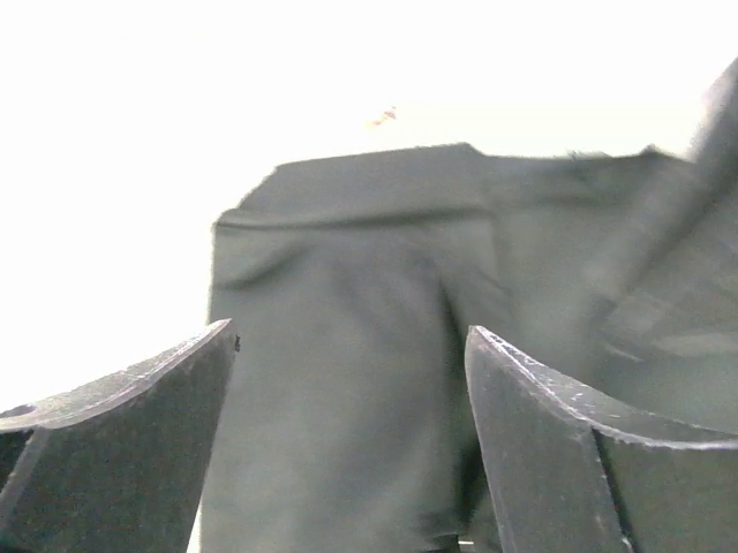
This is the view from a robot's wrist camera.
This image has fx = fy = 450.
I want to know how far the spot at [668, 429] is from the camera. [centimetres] 6.6 cm.
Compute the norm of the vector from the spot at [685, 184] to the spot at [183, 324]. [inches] Close to 13.4 in.
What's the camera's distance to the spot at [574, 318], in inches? 10.9 in or so.
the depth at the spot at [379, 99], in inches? Close to 14.1 in.
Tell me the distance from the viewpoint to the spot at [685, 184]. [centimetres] I'd say 15.3 cm.
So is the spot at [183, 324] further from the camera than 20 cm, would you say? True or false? true
